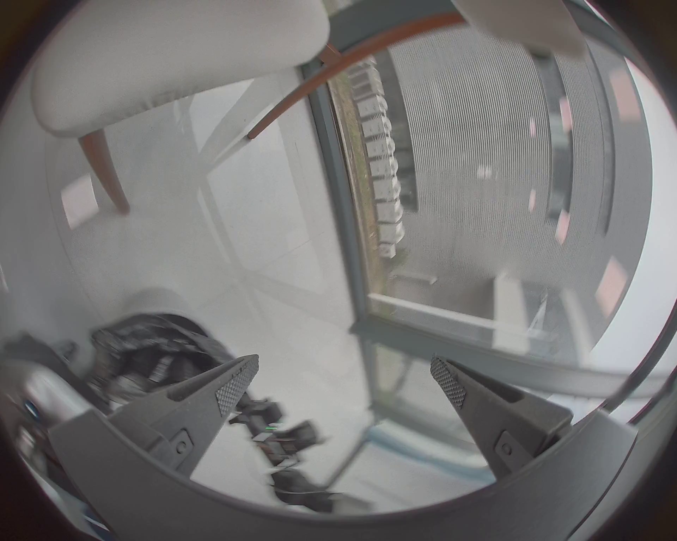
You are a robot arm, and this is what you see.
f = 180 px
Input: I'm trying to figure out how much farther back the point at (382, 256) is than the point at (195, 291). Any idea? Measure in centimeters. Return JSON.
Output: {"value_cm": 49.8}
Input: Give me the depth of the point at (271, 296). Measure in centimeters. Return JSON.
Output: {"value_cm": 67.0}
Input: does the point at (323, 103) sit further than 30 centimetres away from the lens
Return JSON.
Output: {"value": true}
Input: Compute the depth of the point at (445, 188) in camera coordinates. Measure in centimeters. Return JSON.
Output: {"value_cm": 61.5}
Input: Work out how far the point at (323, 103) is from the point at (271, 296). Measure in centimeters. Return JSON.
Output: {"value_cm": 84.5}
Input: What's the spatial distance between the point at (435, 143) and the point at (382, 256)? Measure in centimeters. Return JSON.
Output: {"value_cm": 57.9}
